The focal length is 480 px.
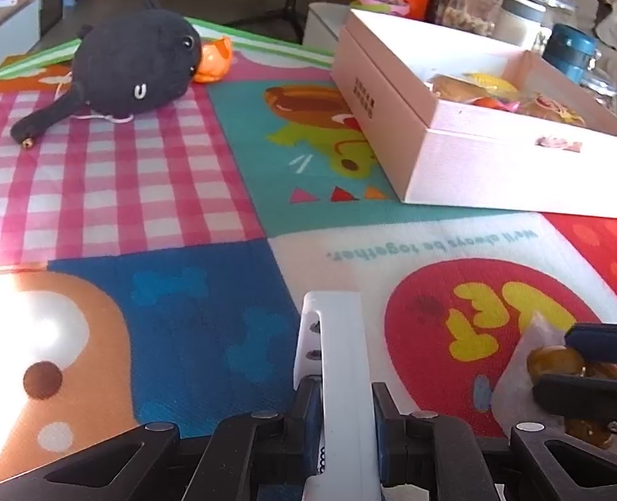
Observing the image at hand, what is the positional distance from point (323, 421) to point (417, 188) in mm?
187

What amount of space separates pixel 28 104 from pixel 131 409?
0.843 feet

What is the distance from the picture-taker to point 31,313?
174mm

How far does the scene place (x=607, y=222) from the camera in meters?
0.315

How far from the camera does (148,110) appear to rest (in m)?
0.301

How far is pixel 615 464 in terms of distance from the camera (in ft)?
0.218

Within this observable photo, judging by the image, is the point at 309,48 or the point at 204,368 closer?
the point at 204,368

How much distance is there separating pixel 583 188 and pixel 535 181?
0.152 ft

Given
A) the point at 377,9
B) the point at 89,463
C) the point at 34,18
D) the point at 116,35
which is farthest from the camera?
the point at 34,18

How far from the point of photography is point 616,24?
183.0 centimetres

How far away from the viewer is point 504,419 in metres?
0.173

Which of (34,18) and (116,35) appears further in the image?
(34,18)

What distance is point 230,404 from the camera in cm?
16.4

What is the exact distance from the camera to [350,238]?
246mm

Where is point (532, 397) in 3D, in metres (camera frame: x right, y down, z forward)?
(0.088, 0.057, 0.169)

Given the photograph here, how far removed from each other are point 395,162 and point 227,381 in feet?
0.567

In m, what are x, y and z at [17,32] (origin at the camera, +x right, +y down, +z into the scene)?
(-1.162, -0.876, 1.516)

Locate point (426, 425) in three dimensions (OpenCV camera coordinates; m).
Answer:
(0.025, 0.038, 0.098)

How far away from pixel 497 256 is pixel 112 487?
238mm

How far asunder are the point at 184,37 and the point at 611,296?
1.033 feet

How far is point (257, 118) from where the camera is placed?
33.0 centimetres

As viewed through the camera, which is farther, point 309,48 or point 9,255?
point 309,48

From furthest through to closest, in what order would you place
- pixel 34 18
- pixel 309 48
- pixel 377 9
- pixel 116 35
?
1. pixel 34 18
2. pixel 377 9
3. pixel 309 48
4. pixel 116 35
